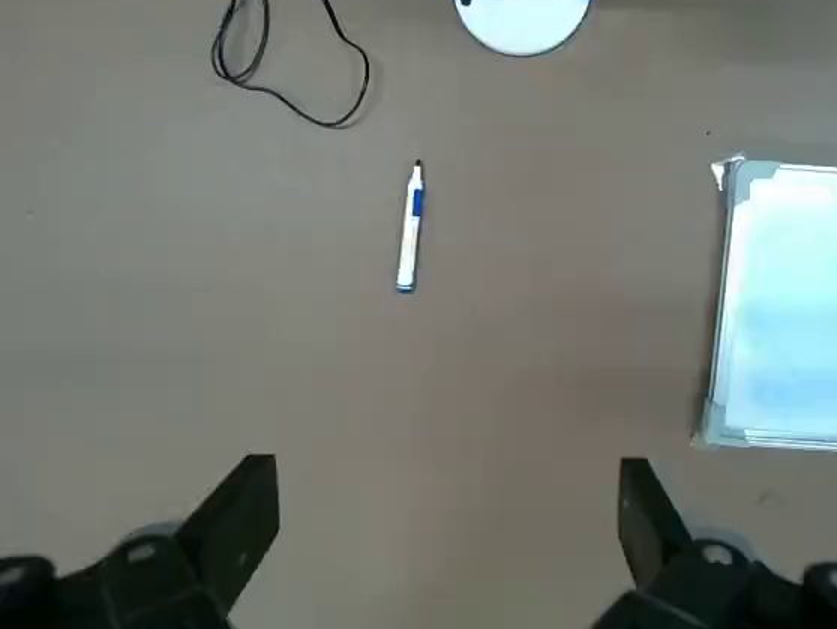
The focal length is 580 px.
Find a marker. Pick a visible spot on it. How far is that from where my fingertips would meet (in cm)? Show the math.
Where the fingertips would meet: at (451, 466), depth: about 15.6 cm
Marker: at (414, 186), depth: about 59.7 cm
Forward = object depth - fingertip depth = 59.7 - 15.6 = 44.1 cm
Right of the fingertips: about -6.1 cm
Down from the fingertips: about -14.3 cm
Distance = sqrt(forward^2 + right^2 + down^2) = sqrt(44.1^2 + (-6.1)^2 + (-14.3)^2) = 46.8 cm
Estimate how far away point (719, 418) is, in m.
0.604
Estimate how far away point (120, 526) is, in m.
0.631
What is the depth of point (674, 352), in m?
0.612
